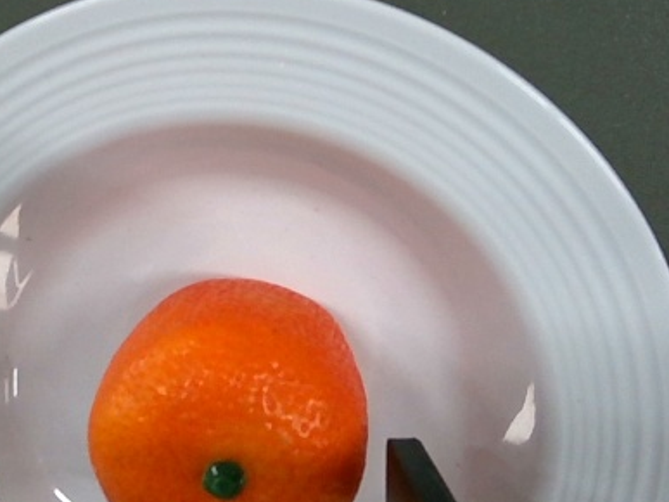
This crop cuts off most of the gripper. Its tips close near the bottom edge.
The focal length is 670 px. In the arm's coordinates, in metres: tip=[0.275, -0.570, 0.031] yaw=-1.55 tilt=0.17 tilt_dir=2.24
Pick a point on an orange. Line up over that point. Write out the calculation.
Orange: at (227, 430)
Going straight down, the gripper lands at: (193, 484)
Error right in the picture ~ 0.013 m
Error up in the picture ~ 0.026 m
Picture right, in the arm's axes = (cos(yaw), sin(yaw)) = (cos(-1.55), sin(-1.55)) = (0.021, -1.000)
Picture up, in the arm's axes = (-sin(yaw), cos(yaw)) = (1.000, 0.021)
Move = error right * picture right + error up * picture up = 0.013 * (0.021, -1.000) + 0.026 * (1.000, 0.021) = (0.026, -0.012) m
New position = tip + move = (0.275, -0.570) + (0.026, -0.012) = (0.301, -0.582) m
Distance to move = sqrt(0.026**2 + (-0.012)**2) = 0.029 m
Lined up before moving (within 0.02 m)? 0.029 >= 0.02, so no
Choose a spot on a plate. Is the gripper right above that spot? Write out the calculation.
Plate: at (246, 49)
Going straight down, the gripper lands at: (193, 484)
Error right in the picture ~ 0.014 m
Error up in the picture ~ 0.103 m
Picture right, in the arm's axes = (cos(yaw), sin(yaw)) = (cos(-1.55), sin(-1.55)) = (0.021, -1.000)
Picture up, in the arm's axes = (-sin(yaw), cos(yaw)) = (1.000, 0.021)
Move = error right * picture right + error up * picture up = 0.014 * (0.021, -1.000) + 0.103 * (1.000, 0.021) = (0.103, -0.012) m
New position = tip + move = (0.275, -0.570) + (0.103, -0.012) = (0.378, -0.582) m
Distance to move = sqrt(0.103**2 + (-0.012)**2) = 0.104 m
Lined up (within 0.02 m)? 0.104 >= 0.02, so no
